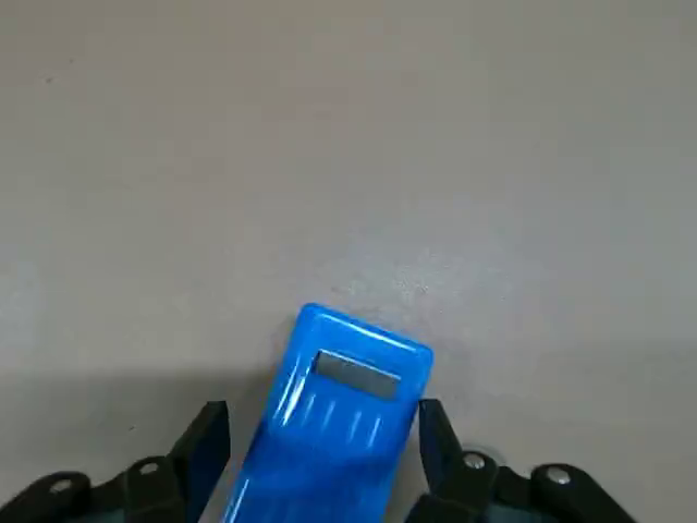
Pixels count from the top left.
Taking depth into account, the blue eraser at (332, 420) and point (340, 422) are 0.3 cm apart.
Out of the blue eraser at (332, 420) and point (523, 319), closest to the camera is the blue eraser at (332, 420).
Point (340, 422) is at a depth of 14.4 cm.
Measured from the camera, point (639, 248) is 19.7 cm away.
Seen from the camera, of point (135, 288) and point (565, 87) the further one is point (565, 87).
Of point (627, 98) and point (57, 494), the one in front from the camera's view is point (57, 494).
